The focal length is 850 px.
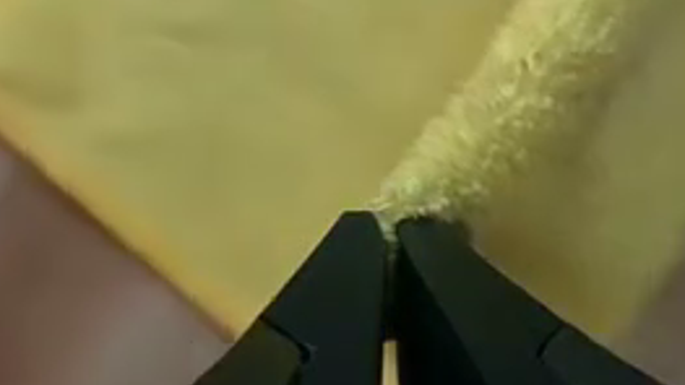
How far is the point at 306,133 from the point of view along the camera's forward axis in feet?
0.75

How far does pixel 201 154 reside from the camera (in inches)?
8.76

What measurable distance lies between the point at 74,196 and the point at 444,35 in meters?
0.11

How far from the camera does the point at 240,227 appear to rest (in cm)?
22.0

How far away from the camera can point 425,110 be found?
236mm

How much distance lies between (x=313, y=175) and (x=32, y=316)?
7.8cm

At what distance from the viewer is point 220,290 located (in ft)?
0.70

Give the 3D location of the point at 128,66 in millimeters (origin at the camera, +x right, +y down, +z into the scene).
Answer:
(-58, -34, 225)

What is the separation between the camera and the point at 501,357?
69mm

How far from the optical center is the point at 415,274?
3.41 inches

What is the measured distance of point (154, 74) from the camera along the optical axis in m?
0.23

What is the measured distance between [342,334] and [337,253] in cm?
2.0

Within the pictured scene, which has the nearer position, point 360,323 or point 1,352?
point 360,323

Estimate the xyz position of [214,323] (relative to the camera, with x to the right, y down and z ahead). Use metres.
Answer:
(-0.032, 0.032, 0.212)

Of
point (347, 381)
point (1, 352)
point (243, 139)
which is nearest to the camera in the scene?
point (347, 381)

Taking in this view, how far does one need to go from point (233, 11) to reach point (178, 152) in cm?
4.4

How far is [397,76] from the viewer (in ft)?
0.78

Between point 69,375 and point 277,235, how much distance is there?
0.06 meters

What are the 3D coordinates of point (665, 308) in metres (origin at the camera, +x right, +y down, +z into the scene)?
(0.087, 0.031, 0.232)

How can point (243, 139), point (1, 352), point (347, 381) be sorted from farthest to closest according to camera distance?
point (243, 139)
point (1, 352)
point (347, 381)

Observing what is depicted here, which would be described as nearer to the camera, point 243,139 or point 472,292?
point 472,292

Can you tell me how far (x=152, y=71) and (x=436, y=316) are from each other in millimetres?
165

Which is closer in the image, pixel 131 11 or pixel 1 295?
pixel 1 295
